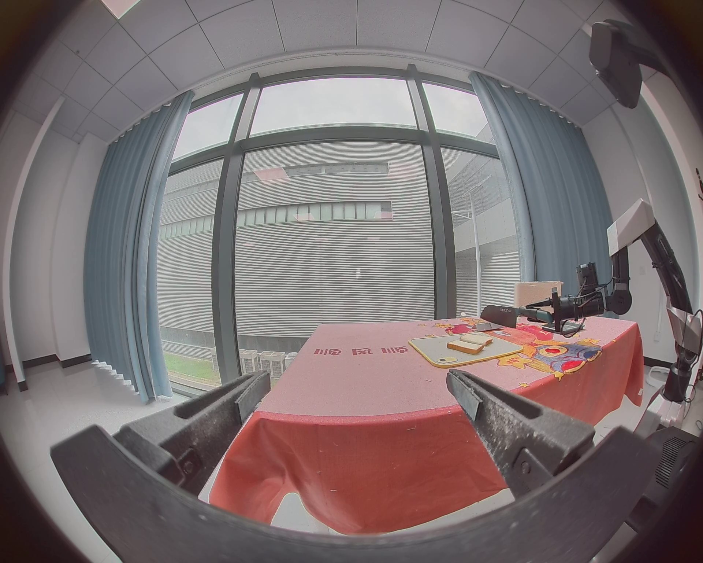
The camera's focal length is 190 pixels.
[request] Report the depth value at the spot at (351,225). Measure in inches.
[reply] 46.7 inches from the camera.
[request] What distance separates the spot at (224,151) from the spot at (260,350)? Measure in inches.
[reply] roughly 57.1 inches
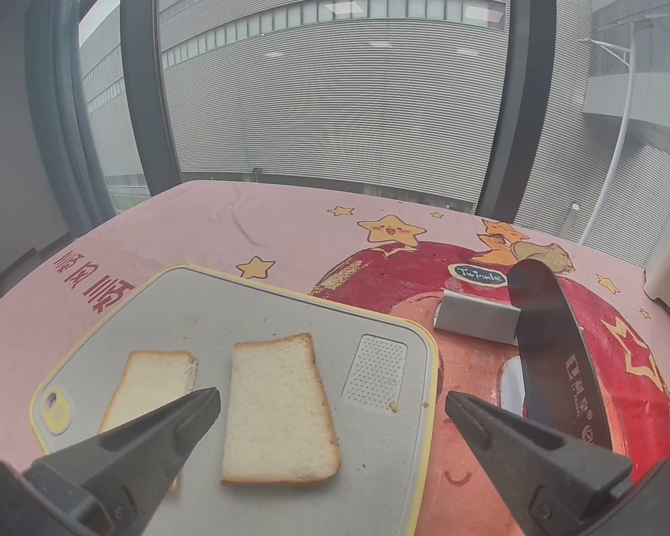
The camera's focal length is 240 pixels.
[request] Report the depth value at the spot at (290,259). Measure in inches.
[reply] 9.6 inches from the camera.
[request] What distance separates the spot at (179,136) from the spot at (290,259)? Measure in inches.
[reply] roughly 45.7 inches
